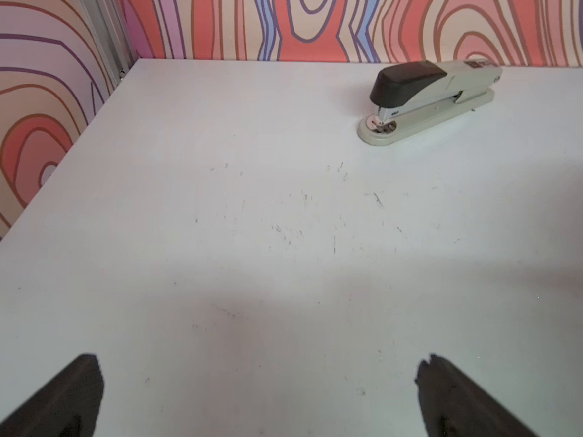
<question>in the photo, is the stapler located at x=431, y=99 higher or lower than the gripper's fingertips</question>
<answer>higher</answer>
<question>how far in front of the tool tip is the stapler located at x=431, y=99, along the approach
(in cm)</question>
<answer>~23.8 centimetres</answer>
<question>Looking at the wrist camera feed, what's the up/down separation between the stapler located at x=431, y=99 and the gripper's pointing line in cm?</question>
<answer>2.0 centimetres up</answer>
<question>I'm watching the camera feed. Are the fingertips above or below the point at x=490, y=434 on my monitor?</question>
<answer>above</answer>
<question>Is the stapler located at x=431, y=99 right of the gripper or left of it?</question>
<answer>right</answer>
